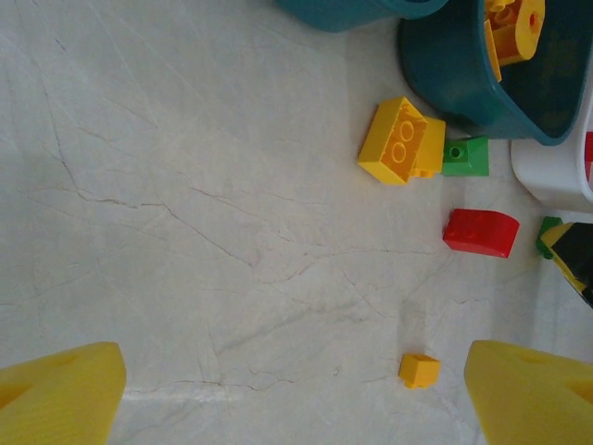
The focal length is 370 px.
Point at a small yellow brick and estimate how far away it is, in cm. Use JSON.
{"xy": [420, 370], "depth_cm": 28.3}
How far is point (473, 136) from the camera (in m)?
0.298
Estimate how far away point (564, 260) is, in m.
0.369
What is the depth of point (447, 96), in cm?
24.6
